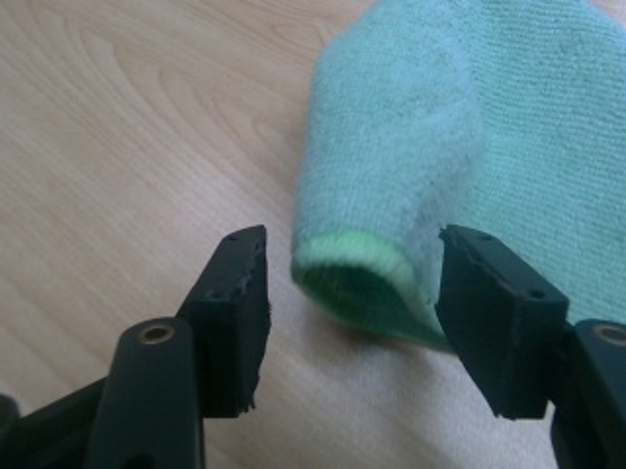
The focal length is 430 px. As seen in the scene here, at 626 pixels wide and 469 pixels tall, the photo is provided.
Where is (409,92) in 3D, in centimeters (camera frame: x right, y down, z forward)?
(3.1, -4.5, 13.5)

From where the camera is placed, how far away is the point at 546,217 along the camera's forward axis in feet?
0.39

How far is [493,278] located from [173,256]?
0.11 meters

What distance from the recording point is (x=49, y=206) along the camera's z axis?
15.9 cm

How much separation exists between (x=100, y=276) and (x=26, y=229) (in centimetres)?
3.7

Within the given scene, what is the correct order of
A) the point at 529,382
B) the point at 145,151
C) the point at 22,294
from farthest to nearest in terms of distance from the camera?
the point at 145,151 → the point at 22,294 → the point at 529,382

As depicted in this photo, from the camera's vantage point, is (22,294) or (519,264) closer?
(519,264)

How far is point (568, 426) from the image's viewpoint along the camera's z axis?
66 mm

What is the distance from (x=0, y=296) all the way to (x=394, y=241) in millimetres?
135

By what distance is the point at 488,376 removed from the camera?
0.08 metres

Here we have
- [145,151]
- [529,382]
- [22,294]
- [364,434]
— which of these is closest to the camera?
[529,382]

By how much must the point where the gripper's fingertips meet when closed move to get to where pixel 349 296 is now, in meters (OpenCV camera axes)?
(0.001, 0.012, 0.013)

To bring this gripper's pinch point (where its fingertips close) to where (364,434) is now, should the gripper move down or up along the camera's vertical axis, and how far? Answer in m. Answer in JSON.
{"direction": "down", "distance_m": 0.051}

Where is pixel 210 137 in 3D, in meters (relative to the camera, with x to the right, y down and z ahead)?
(-0.041, -0.039, 0.171)

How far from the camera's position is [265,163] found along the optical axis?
164 mm

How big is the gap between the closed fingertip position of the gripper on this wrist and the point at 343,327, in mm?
32

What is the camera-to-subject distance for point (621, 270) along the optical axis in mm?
102

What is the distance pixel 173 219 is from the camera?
155 millimetres

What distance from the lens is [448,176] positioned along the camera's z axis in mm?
112

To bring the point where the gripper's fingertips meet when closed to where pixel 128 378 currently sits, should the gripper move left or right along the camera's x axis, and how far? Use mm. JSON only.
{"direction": "left", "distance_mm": 35}

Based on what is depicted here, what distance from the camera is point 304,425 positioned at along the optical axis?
0.12 m

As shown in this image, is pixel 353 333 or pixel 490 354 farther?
pixel 353 333

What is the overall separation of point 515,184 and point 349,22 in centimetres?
11.9

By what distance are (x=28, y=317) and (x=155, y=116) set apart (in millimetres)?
90

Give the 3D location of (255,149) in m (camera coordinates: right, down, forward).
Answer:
(-0.022, -0.033, 0.167)

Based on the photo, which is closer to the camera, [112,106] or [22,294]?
[22,294]

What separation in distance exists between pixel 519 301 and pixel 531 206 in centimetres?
6.3
